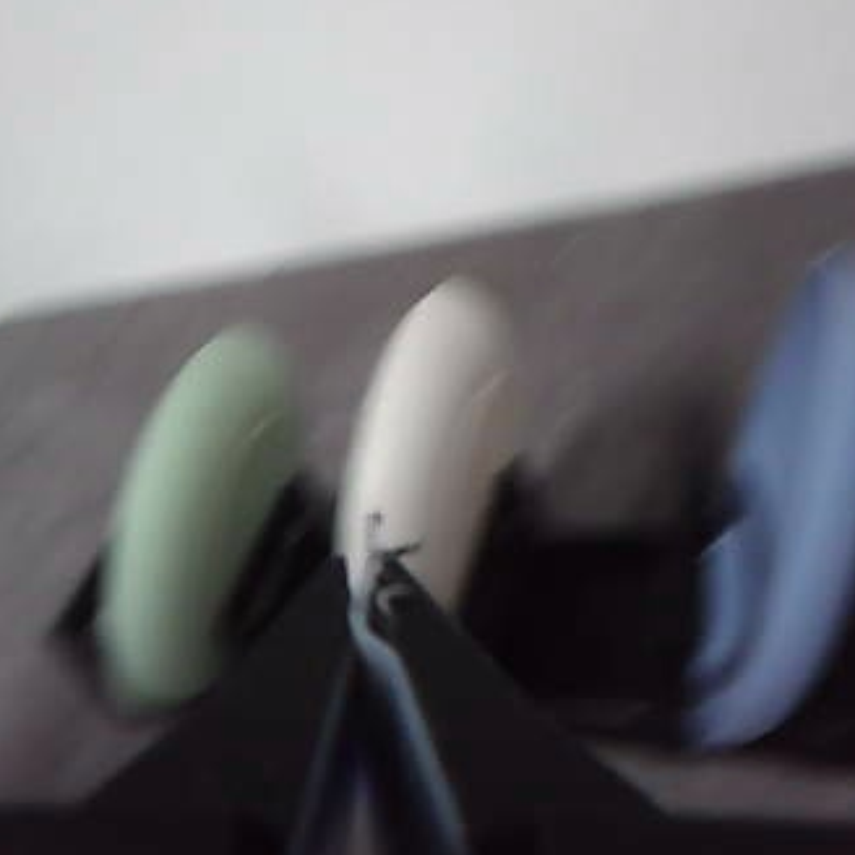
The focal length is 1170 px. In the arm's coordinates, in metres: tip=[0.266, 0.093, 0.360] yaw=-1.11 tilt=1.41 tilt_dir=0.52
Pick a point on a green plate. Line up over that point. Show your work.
Green plate: at (196, 507)
Going straight down, the gripper lands: below the picture
Error right in the picture ≈ -0.159 m
Error up in the picture ≈ 0.325 m
Picture right, in the arm's axes = (cos(yaw), sin(yaw)) = (cos(-1.11), sin(-1.11)) = (0.445, -0.896)
Picture up, in the arm's axes = (-sin(yaw), cos(yaw)) = (0.896, 0.445)
Move = error right × picture right + error up × picture up = -0.159 × (0.445, -0.896) + 0.325 × (0.896, 0.445) = (0.220, 0.287) m
Target = tip + move = (0.266, 0.093) + (0.220, 0.287) = (0.486, 0.380) m
Length of the move = √(0.220² + 0.287²) = 0.362 m
Lined up to begin with (within 0.02 m)? 0.362 ≥ 0.02, so no
